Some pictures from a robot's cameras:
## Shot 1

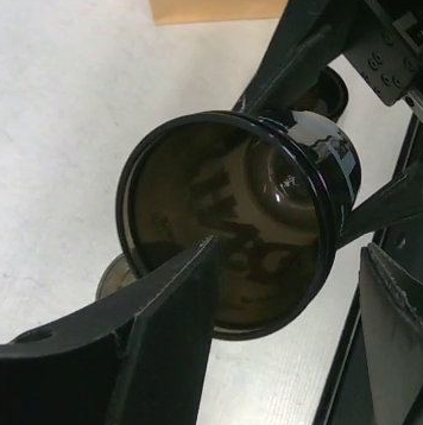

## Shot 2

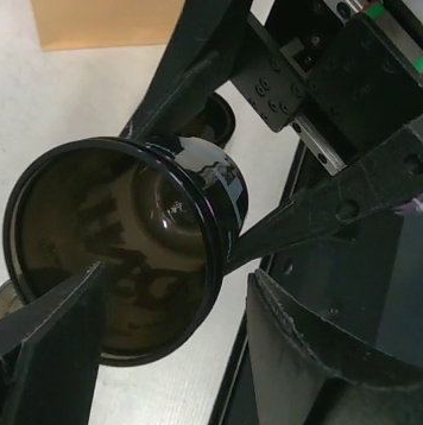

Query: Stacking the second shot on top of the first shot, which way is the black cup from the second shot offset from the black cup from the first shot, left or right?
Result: left
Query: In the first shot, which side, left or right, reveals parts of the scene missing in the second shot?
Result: left
